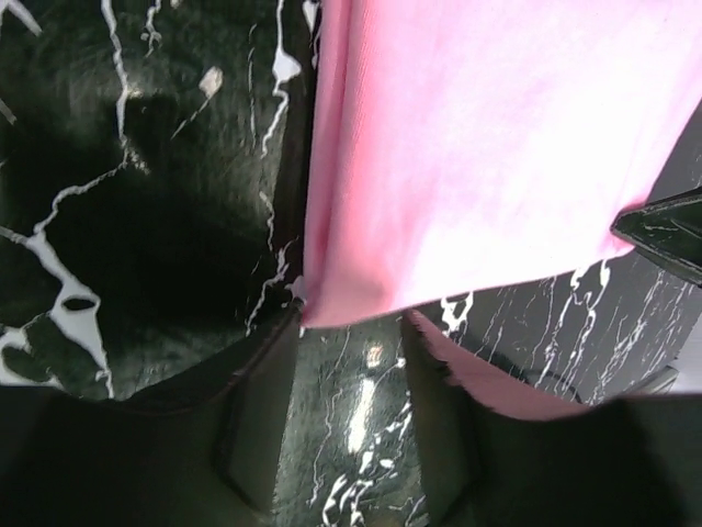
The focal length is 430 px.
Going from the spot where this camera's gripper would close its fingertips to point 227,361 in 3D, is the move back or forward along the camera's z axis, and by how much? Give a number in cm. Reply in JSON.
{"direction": "back", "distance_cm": 5.3}

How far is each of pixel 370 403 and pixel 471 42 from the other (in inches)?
6.10

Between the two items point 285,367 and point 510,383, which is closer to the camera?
point 510,383

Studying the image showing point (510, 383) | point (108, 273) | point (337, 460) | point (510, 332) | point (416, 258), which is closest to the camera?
point (510, 383)

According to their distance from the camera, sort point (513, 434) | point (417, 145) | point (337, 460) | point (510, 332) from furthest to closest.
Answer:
1. point (510, 332)
2. point (337, 460)
3. point (417, 145)
4. point (513, 434)

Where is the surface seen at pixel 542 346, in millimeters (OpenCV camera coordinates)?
(134, 56, 300)

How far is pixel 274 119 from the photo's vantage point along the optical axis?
0.393 ft

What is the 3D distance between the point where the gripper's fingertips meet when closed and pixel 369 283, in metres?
0.016

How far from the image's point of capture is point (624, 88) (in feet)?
0.606

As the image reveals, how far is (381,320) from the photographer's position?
183 mm

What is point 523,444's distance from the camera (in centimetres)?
4.9

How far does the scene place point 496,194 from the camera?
16.6 cm

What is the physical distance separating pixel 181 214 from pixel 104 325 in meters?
0.037

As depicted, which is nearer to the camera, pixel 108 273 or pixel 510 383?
pixel 510 383

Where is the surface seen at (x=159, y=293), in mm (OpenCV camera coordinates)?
(-55, 7, 121)

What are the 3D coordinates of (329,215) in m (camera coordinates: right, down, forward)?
(-0.007, -0.016, 0.129)

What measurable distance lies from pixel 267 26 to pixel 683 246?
280mm

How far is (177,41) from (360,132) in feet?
0.164

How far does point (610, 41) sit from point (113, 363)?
208 mm

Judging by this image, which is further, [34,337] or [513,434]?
[34,337]

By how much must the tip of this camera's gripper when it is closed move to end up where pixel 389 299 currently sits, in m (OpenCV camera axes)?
(0.016, -0.008, 0.009)

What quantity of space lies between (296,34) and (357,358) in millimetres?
125

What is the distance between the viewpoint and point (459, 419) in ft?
0.256

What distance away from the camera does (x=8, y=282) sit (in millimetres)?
98

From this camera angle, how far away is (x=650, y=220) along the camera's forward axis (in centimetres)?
26.5

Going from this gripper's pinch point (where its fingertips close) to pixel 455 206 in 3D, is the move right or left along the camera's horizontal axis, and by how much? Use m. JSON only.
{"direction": "right", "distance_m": 0.039}

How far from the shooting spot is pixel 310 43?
11.7 centimetres
